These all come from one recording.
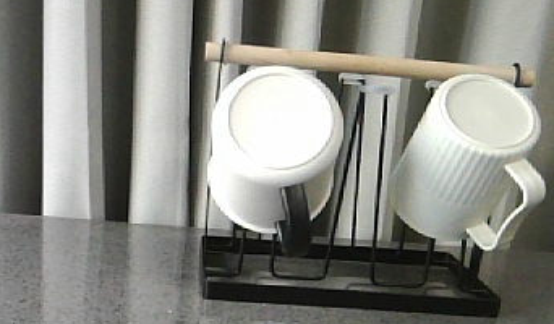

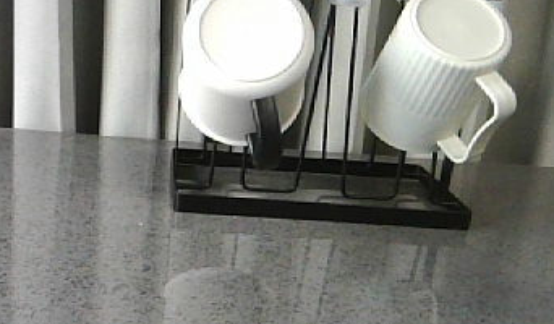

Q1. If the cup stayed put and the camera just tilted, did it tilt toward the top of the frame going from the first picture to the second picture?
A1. no

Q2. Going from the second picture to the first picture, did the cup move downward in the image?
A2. yes

